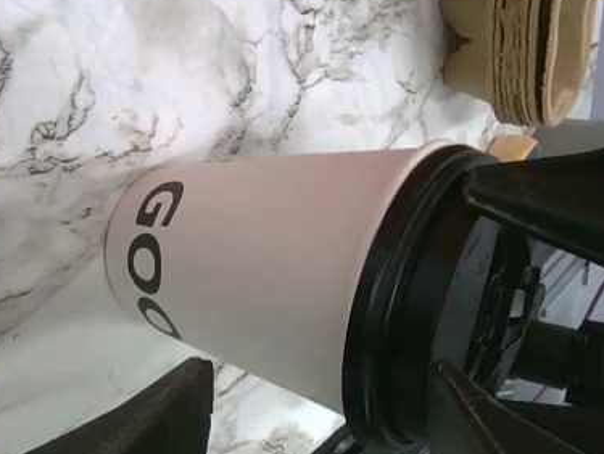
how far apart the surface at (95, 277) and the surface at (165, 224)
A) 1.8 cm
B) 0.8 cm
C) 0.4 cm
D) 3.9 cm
D
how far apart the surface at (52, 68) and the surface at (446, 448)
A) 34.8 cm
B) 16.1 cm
B
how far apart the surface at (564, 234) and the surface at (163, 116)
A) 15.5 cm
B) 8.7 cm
A
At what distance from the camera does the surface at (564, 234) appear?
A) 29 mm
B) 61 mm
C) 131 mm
C
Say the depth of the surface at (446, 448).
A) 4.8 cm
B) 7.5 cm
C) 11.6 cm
C
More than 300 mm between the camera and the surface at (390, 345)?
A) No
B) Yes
A
